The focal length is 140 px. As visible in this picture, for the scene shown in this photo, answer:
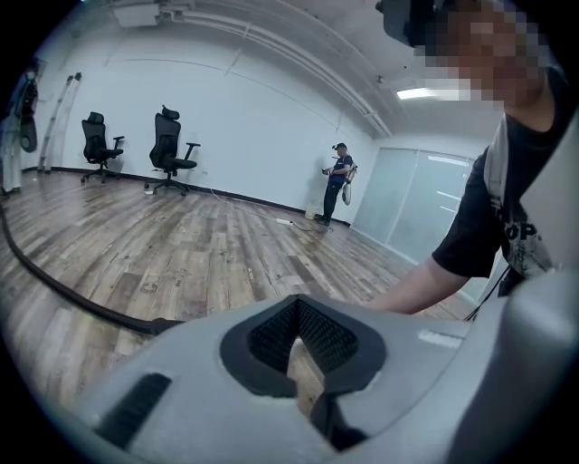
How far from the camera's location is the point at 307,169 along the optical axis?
2770 mm

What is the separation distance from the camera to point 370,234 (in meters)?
3.166

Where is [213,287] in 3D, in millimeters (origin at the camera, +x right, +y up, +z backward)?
(-349, -255, -520)

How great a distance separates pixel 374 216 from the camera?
123.37 inches

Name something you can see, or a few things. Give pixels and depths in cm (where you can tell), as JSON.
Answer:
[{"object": "person", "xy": [340, 180], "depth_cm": 238.7}, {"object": "black hose", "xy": [64, 294]}, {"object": "glass partition", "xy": [425, 209]}]

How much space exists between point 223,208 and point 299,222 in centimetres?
114.6

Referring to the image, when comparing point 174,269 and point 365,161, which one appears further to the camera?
point 365,161

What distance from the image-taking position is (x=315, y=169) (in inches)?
112.27

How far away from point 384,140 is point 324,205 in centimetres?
269.4

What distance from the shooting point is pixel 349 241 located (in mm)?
2112

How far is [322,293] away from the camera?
28.53 inches

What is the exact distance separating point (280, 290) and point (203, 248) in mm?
528

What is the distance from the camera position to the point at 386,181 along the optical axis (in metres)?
2.925

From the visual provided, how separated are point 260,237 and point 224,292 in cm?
66.3

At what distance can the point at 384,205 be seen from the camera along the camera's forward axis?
2923 millimetres

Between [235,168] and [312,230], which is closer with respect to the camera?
[312,230]

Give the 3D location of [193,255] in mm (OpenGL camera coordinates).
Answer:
(-558, -143, -651)

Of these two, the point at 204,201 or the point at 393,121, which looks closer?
the point at 204,201
